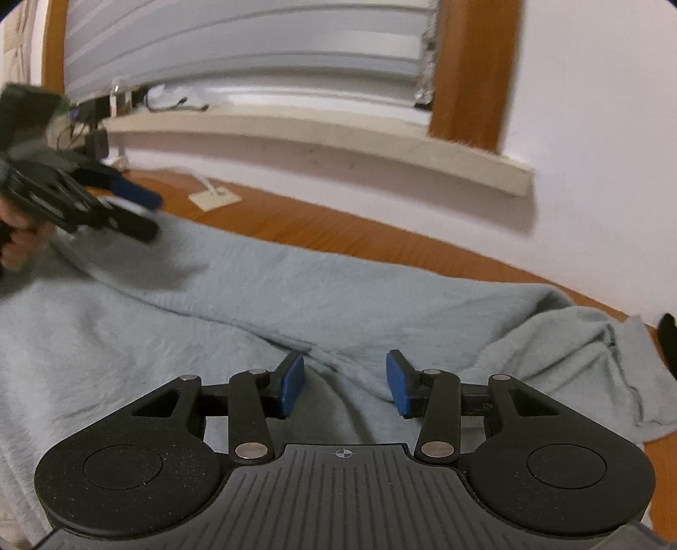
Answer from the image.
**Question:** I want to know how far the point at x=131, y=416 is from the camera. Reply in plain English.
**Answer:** The distance between the camera and the point at x=131, y=416 comes out to 6.1 cm.

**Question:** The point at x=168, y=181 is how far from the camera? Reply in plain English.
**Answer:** From the viewpoint of this photo, the point at x=168, y=181 is 43.0 cm away.

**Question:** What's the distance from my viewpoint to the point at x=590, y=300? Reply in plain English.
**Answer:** The camera depth at the point at x=590, y=300 is 28.3 cm.

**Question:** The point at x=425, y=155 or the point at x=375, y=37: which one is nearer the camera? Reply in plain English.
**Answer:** In this photo, of the point at x=425, y=155 and the point at x=375, y=37, the one closer to the camera is the point at x=425, y=155.

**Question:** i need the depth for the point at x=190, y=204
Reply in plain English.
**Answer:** The point at x=190, y=204 sits 36.3 cm from the camera.

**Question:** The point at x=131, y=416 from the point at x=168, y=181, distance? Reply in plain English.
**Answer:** The real-world distance between the point at x=131, y=416 and the point at x=168, y=181 is approximately 48.0 cm.

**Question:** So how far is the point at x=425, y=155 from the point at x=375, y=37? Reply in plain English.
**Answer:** The distance of the point at x=425, y=155 from the point at x=375, y=37 is about 21.5 cm.

